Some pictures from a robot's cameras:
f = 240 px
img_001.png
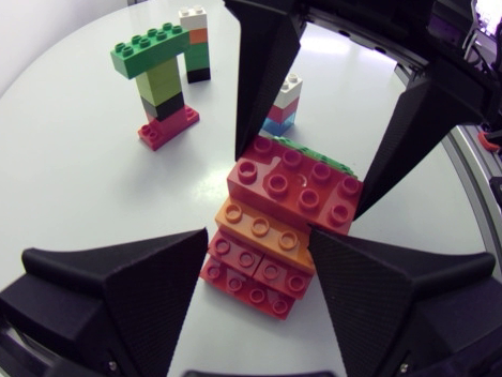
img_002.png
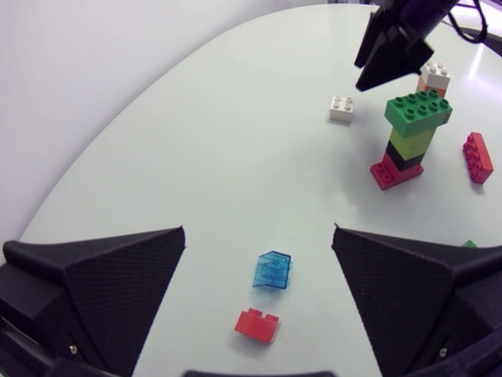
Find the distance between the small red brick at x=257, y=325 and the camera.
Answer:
0.175 m
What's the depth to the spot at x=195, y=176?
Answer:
0.310 m
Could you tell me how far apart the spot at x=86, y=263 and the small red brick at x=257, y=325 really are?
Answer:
0.163 m
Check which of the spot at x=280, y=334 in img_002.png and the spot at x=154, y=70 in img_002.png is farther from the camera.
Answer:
The spot at x=154, y=70 in img_002.png
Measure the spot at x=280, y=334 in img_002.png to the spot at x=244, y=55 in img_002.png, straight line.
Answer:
0.501 m
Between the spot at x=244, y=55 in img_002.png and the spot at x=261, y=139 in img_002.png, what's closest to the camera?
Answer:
The spot at x=261, y=139 in img_002.png
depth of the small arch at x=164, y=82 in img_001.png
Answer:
0.186 m
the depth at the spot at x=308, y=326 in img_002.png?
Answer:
0.192 m
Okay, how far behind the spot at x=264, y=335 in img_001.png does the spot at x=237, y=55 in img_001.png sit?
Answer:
0.191 m
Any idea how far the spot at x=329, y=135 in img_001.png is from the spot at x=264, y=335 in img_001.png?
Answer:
0.205 m
